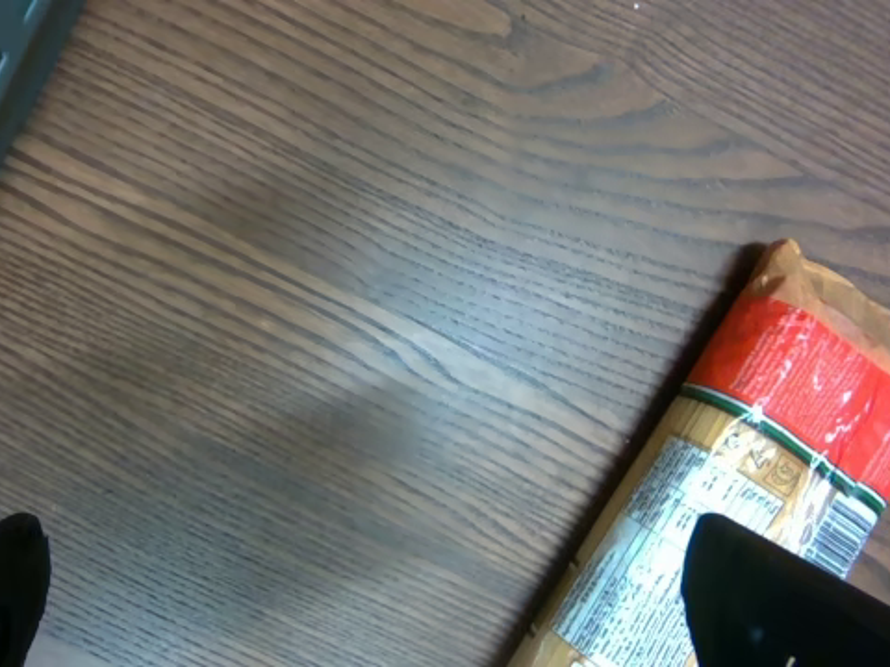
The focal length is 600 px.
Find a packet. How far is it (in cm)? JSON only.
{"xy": [805, 415], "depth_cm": 20.4}
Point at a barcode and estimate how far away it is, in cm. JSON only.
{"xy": [833, 547], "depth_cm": 20.6}
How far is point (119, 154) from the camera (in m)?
0.22
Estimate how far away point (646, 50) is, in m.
0.23
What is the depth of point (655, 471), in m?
0.21
